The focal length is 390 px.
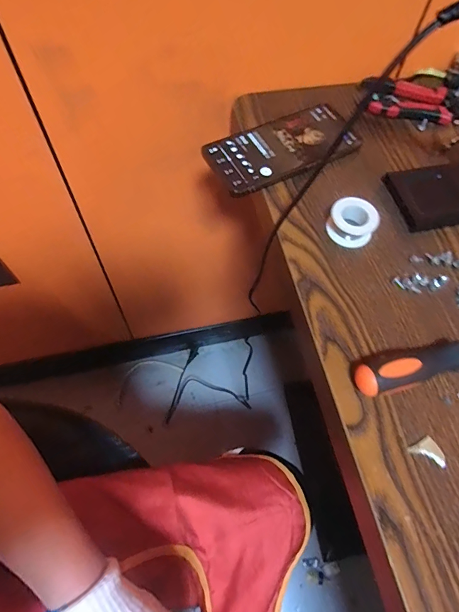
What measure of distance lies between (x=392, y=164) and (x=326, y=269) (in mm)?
157

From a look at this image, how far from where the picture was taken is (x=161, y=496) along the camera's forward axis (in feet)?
1.533

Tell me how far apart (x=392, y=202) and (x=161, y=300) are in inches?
23.81

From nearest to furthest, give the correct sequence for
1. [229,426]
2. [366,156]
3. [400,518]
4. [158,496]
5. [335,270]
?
[400,518] → [335,270] → [366,156] → [158,496] → [229,426]

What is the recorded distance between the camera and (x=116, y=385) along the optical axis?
40.67 inches

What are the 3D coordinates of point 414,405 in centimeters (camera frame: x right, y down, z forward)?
(14.3, 7.7, 30.3)

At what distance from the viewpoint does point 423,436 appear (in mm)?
292

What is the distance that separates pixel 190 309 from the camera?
0.939 m

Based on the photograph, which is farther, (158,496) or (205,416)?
(205,416)

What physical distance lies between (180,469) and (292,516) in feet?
0.514

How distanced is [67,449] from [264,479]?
25.3 centimetres

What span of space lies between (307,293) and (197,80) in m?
0.293

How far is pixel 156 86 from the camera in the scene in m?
0.453

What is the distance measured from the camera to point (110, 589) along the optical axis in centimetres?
29.8

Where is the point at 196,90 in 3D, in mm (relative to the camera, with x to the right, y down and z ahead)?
(-39, -256, 462)

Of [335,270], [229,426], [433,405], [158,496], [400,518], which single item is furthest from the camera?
[229,426]

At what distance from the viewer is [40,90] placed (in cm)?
44.2

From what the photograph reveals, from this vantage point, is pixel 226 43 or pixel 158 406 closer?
pixel 226 43

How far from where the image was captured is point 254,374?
3.465ft

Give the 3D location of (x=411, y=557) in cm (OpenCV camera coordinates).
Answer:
(12.0, 16.6, 25.8)

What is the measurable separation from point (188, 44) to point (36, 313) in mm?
612

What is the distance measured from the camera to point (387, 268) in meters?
0.360
